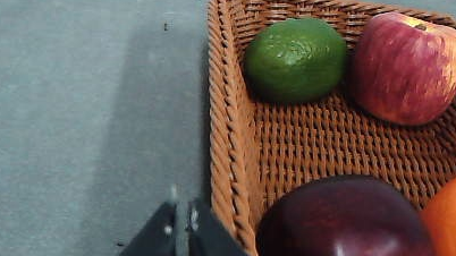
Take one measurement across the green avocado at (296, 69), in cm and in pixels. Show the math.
Actual size ≈ 5.8 cm
Opposite edges: (289, 18), (302, 102)
Size in pixels = √((302 − 289)² + (102 − 18)²) = 85 px
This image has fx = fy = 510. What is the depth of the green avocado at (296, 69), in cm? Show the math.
Distance from the camera = focal length × actual size / size in pixels = 510 × 5.8 / 85 = 34.8 cm
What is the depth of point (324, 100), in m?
0.381
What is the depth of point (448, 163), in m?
0.334
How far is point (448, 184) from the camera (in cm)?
24.1
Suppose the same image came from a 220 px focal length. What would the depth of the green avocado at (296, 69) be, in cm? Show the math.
Distance from the camera = focal length × actual size / size in pixels = 220 × 5.8 / 85 = 15.0 cm
